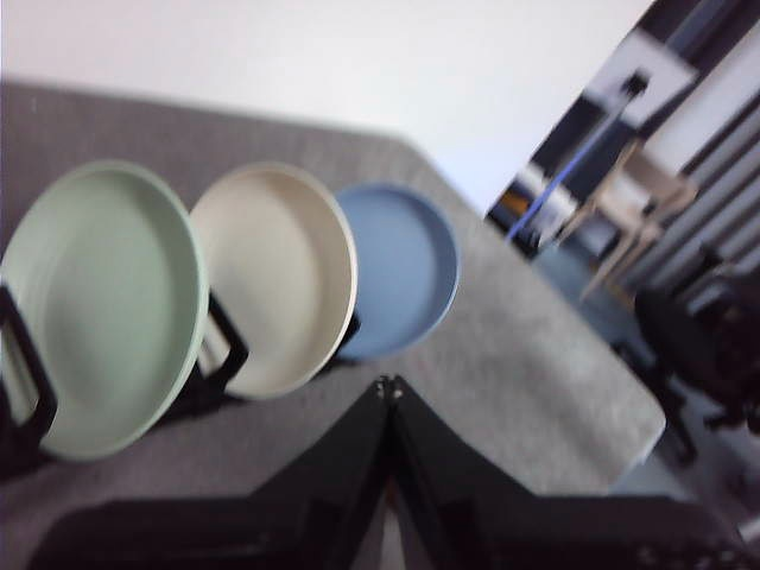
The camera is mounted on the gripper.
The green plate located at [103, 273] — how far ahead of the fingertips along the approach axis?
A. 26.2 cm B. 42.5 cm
A
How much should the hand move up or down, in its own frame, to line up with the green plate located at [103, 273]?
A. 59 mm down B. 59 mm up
A
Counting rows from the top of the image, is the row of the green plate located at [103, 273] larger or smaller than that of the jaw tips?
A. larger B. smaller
B
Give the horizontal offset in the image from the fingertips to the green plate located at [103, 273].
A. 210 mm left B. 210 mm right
A
